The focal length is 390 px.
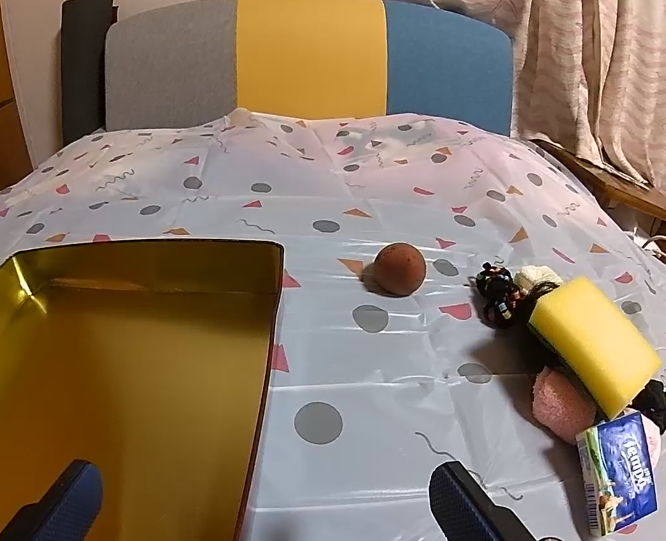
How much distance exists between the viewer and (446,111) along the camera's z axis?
983 millimetres

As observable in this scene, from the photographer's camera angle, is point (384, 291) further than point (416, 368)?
Yes

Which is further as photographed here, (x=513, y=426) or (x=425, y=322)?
(x=425, y=322)

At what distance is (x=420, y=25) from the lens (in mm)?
906

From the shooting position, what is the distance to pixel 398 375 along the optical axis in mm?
280

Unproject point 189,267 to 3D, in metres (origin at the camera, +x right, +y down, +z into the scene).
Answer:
(-0.121, -0.004, 0.321)

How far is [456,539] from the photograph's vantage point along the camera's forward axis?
0.273 feet

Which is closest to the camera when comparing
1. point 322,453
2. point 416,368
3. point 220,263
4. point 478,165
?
point 322,453

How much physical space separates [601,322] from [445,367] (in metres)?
0.133

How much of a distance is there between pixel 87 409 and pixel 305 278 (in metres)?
0.221

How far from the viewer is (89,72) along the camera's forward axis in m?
0.915

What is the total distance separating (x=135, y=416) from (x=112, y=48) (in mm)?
1090

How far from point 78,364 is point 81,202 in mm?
353

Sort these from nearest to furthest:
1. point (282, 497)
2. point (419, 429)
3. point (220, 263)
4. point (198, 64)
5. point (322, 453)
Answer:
point (282, 497), point (322, 453), point (419, 429), point (220, 263), point (198, 64)

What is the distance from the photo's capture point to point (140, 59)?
2.879 feet

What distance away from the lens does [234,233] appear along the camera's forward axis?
424 mm

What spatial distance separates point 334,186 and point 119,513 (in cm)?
55.9

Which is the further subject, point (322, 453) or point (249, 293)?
point (249, 293)

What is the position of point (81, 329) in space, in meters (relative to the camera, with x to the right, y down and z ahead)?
(-0.213, 0.044, 0.283)

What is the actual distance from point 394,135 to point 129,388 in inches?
29.58

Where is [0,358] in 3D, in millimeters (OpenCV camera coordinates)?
(-284, 63, 244)

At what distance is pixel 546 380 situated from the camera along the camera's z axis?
256 mm

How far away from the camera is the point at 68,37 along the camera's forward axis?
2.837 feet
